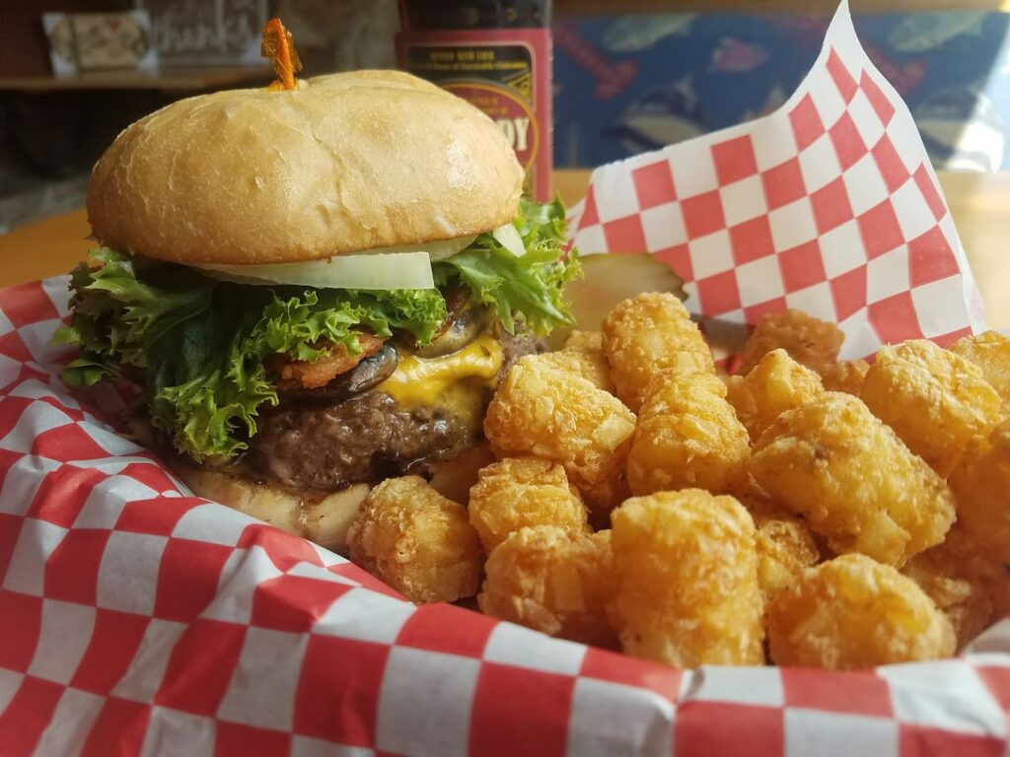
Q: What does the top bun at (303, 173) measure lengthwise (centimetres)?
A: It's about 10.4 centimetres long.
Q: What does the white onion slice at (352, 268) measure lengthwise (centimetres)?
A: It's about 6.9 centimetres long.
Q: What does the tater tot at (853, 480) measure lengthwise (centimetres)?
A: It's about 4.4 centimetres long.
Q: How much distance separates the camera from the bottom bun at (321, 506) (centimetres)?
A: Somewhere near 33.8 centimetres.
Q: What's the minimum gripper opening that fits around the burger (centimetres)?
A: Looks like 12.9 centimetres.
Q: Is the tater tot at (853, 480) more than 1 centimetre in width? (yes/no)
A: Yes.
